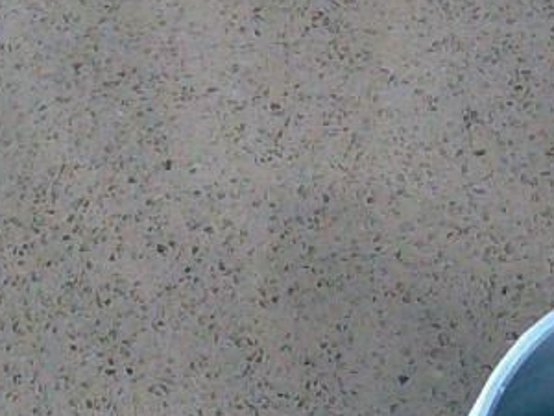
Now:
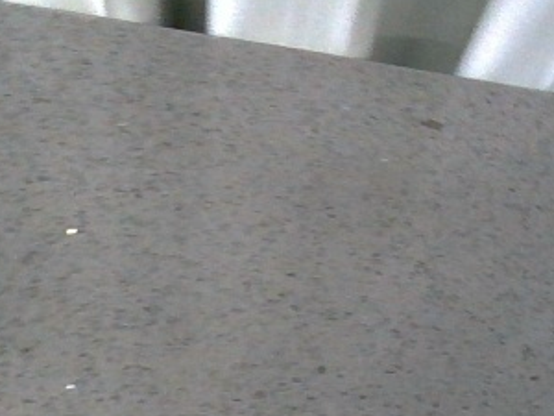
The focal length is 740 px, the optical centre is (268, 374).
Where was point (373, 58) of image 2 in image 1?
out of view
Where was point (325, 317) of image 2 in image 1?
[183, 97]
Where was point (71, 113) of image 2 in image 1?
out of view
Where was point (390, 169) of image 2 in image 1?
out of view
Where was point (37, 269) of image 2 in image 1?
out of view
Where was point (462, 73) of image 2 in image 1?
out of view
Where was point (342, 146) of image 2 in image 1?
out of view
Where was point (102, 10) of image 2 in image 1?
out of view
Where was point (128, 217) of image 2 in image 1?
out of view
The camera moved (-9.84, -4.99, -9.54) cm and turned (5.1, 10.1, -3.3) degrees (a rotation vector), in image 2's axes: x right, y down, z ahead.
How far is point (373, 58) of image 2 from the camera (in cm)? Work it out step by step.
Same point in image 1: out of view, so can't triangulate
Estimated depth: about 43.4 cm
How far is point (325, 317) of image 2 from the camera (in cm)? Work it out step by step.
Same point in image 1: (183, 97)
Lens distortion: small
With the camera's turn undone = (183, 97) rotated by (-5.1, -10.1, 3.3) degrees = (66, 154)
Shift in x = 66 - 325 = -259 px
Pixels from centre = 66 - 268 = -202 px
Depth = (focal length * move right - pixels from centre * move ahead) / shift = (740 * (-9.84) - (-202) * (-9.54)) / (-259) = (-7281.6 - 1927.08) / (-259) = -9208.68 / (-259) = 35.6 cm
